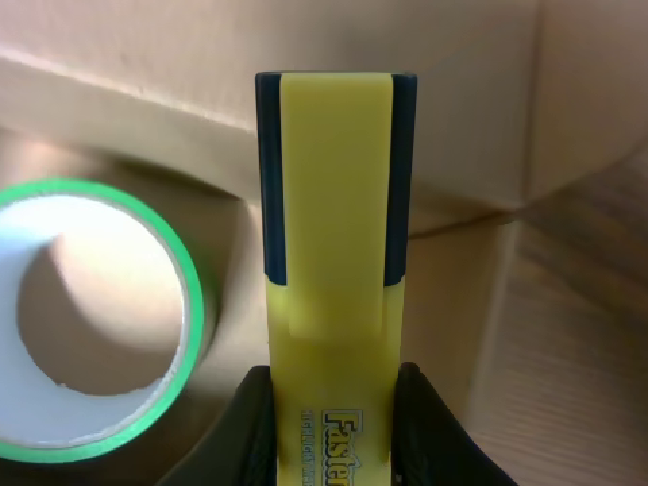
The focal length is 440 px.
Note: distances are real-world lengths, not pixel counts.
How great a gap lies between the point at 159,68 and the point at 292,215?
0.06 m

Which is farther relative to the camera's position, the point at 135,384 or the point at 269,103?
the point at 135,384

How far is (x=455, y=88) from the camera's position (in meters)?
0.11

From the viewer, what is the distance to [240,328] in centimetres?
19.3

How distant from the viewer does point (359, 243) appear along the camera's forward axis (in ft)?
0.24

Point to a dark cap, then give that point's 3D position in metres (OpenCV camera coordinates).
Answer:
(398, 189), at (0.012, -0.009, 0.070)

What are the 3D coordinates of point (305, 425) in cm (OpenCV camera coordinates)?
(-0.3, 3.4, 8.1)

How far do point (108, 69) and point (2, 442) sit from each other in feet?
0.39

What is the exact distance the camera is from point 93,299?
18.7cm

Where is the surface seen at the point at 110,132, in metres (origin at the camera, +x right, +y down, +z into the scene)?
(-0.070, -0.036, 0.143)

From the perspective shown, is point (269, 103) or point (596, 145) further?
point (596, 145)

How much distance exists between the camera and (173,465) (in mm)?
187

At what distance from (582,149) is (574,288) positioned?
0.238ft

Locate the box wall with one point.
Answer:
(173, 81)

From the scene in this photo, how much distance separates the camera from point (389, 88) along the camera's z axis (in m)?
0.07

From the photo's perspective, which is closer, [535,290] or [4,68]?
[4,68]

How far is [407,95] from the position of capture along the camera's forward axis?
66 millimetres

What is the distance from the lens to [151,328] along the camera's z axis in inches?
7.45

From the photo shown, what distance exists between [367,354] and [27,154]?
0.595ft
